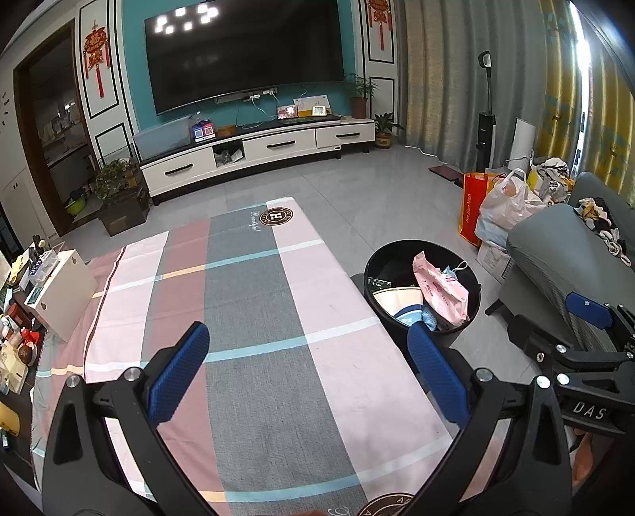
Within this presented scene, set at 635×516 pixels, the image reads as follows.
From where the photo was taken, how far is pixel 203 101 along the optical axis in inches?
63.38

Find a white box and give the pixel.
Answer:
(59,293)

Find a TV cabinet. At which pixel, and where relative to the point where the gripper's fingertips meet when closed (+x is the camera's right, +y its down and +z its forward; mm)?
(258,151), offset (-396, -868, 1668)

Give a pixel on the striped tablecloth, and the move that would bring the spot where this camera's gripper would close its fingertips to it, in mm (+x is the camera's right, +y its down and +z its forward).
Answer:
(254, 317), offset (-84, 63, 241)

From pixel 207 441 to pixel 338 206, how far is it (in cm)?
137.3

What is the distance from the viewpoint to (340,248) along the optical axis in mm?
1147

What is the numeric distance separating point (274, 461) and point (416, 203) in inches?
60.26

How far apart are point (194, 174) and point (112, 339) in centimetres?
166.5

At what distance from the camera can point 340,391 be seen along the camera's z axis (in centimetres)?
27.2

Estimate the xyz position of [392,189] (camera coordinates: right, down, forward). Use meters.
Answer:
(0.591, -0.462, 1.587)

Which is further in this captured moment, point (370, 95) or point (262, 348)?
point (370, 95)

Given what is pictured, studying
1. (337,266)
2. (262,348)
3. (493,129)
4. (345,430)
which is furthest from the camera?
(493,129)

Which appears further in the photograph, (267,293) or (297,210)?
(297,210)

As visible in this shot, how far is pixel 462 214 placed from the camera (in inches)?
43.09

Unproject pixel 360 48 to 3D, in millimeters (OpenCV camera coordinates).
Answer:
(514, -2016, 1700)

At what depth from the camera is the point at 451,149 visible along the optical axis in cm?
186.9

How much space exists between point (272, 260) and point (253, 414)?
0.29 meters

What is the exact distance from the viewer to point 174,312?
38.5 centimetres

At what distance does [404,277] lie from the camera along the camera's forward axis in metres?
0.50

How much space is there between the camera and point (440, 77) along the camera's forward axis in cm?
157.4
